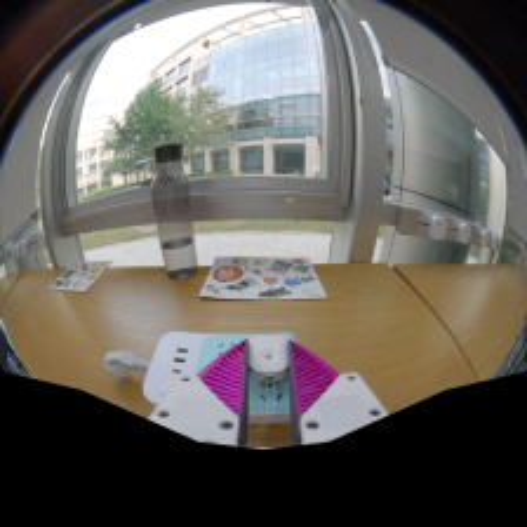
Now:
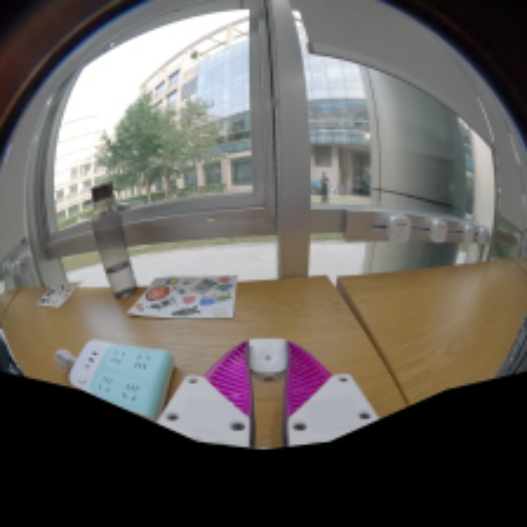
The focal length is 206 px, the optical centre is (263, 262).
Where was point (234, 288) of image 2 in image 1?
[312, 269]
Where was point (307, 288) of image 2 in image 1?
[376, 272]
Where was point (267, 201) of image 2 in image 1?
[341, 189]
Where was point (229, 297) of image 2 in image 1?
[312, 278]
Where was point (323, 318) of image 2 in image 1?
[399, 298]
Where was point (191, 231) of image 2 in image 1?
[263, 210]
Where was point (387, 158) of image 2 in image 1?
[409, 159]
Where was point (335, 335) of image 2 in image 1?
[413, 312]
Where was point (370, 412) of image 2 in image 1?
on the gripper
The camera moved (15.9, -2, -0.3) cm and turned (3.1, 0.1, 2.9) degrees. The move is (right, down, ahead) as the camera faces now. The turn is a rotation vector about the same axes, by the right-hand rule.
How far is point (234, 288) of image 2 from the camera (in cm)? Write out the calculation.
Same point in image 1: (312, 269)
Lens distortion: small
With the camera's turn undone = (312, 269) rotated by (-3.1, -0.1, -2.9) degrees = (312, 278)
Disparity in x = 312 − 234 = 78 px
Pixels from centre = 312 − 263 = 49 px
Depth = (focal length × move right − pixels from centre × move ahead) ÷ disparity = (206 × 15.9 − 49 × (-0.3)) ÷ 78 = (3275.4 − (-14.7)) ÷ 78 = 3290.1 ÷ 78 = 42.2 cm
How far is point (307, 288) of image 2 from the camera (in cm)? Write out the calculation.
Same point in image 1: (376, 272)
Lens distortion: too large to triangulate
Estimated depth ≈ 40.7 cm
